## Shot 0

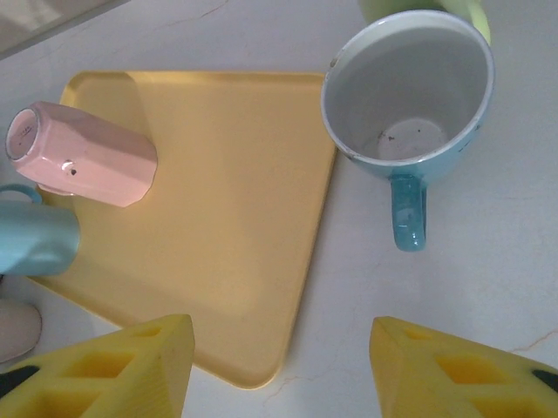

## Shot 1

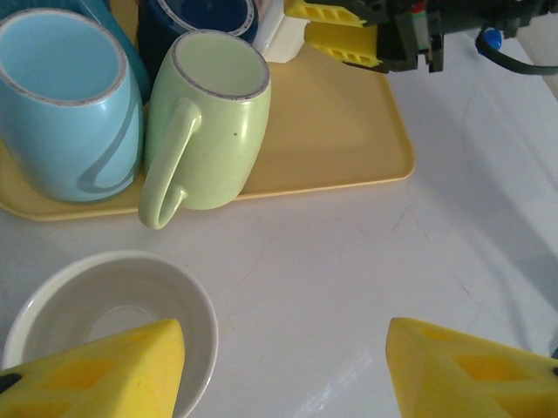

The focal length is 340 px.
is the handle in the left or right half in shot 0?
right
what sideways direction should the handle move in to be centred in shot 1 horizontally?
right
